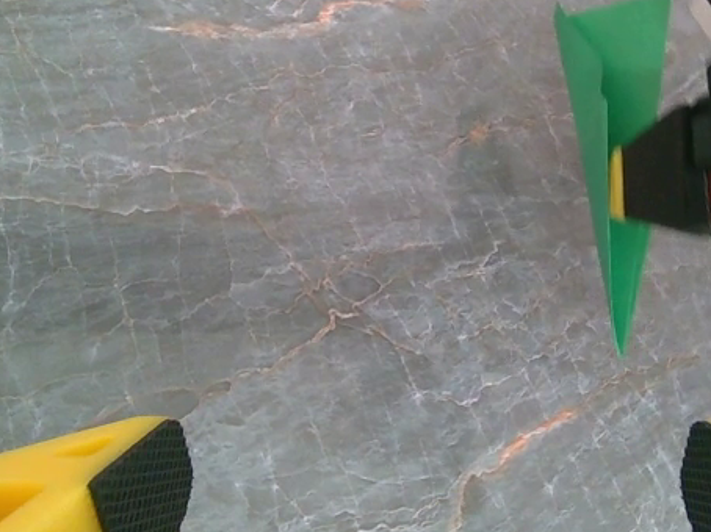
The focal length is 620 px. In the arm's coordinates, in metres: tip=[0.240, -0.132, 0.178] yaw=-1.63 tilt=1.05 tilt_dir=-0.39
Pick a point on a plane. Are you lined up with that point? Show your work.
Plane: pixel (611, 141)
Spot straight below the gripper: (214, 516)
Offset right in the picture ≈ 0.160 m
Offset up in the picture ≈ 0.179 m
Picture right, in the arm's axes = (cos(yaw), sin(yaw)) = (cos(-1.63), sin(-1.63)) = (-0.059, -0.998)
Picture up, in the arm's axes = (-sin(yaw), cos(yaw)) = (0.998, -0.059)
Move = offset right × picture right + offset up × picture up = 0.160 × (-0.059, -0.998) + 0.179 × (0.998, -0.059) = (0.169, -0.170) m
New position = tip + move = (0.240, -0.132) + (0.169, -0.170) = (0.409, -0.302) m
Distance to move = √(0.169² + (-0.170)²) = 0.240 m
Lined up (within 0.02 m)? 0.240 ≥ 0.02, so no
